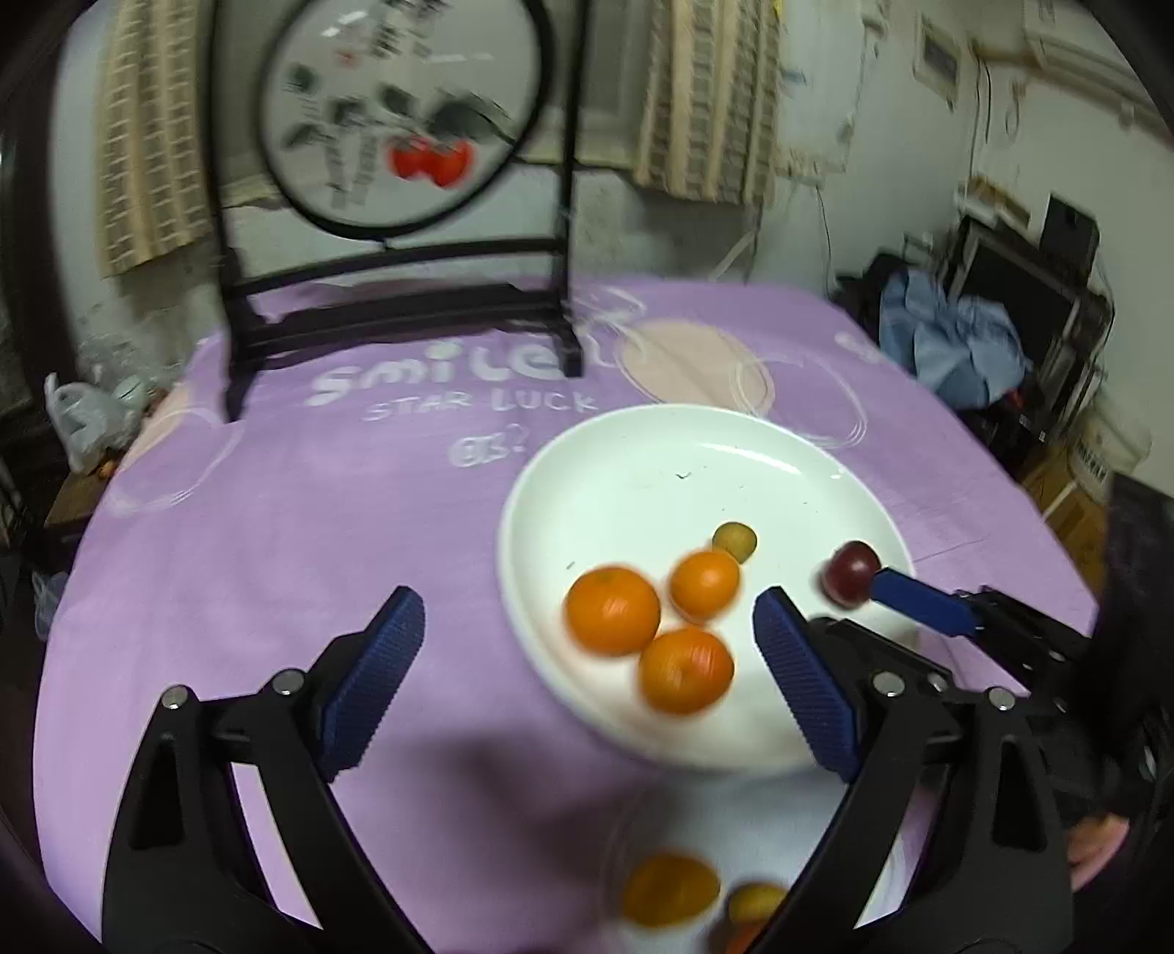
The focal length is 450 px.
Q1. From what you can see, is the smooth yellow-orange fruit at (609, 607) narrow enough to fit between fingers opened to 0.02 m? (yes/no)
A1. No.

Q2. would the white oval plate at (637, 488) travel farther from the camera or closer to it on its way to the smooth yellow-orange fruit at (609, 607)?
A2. closer

